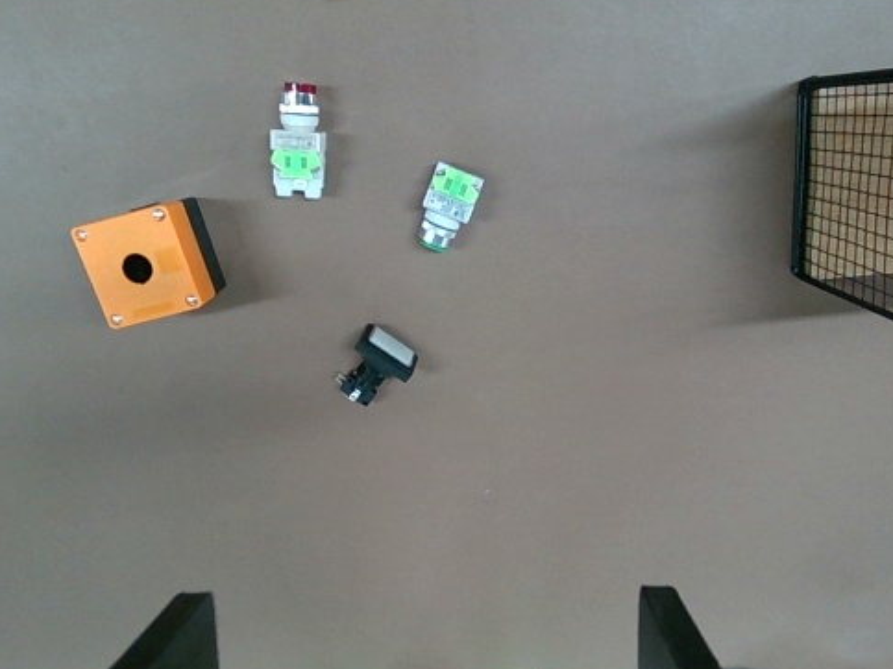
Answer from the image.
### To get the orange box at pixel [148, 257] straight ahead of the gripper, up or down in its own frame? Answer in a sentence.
It's up.

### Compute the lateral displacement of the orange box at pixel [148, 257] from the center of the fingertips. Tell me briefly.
Best guess: 22.4cm to the left.

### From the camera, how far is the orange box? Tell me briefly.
Maybe 50.8cm.

